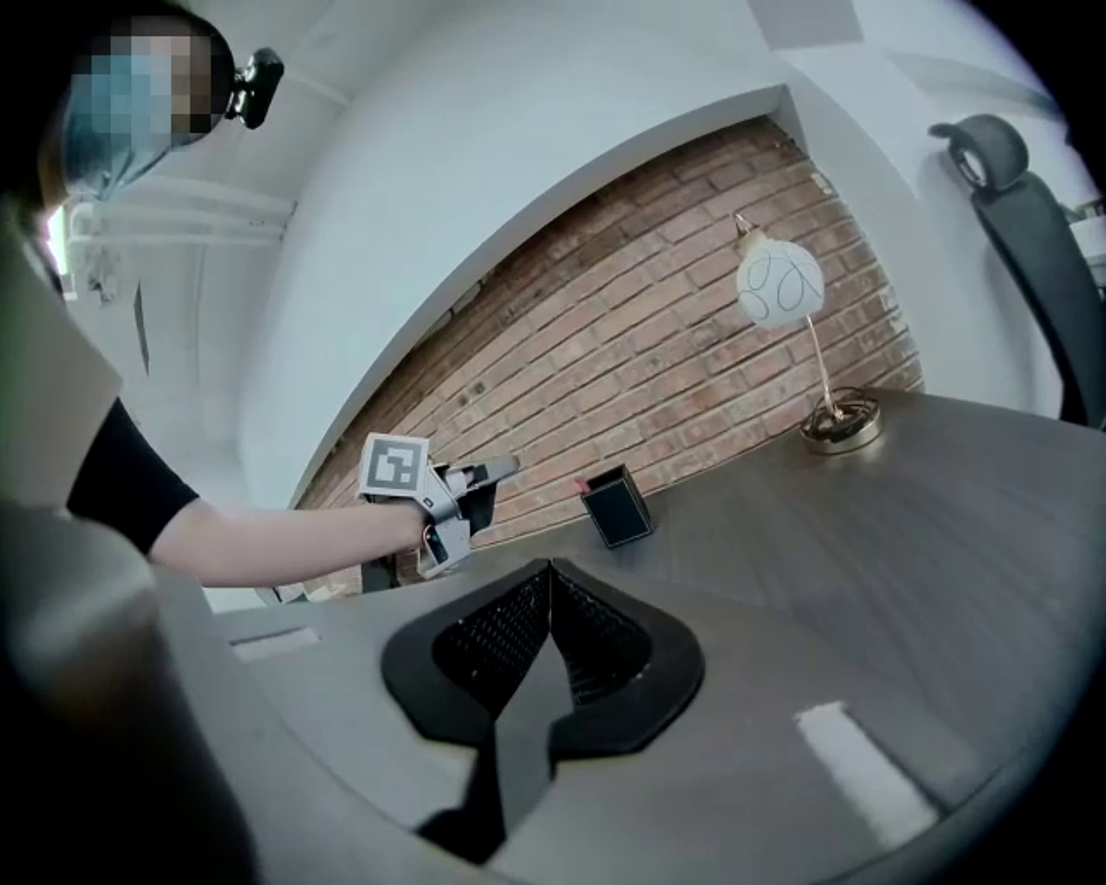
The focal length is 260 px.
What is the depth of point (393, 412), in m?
0.868
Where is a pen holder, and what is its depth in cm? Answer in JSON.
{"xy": [617, 507], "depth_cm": 43.5}
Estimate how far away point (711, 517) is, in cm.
37.2
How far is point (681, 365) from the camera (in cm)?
51.8
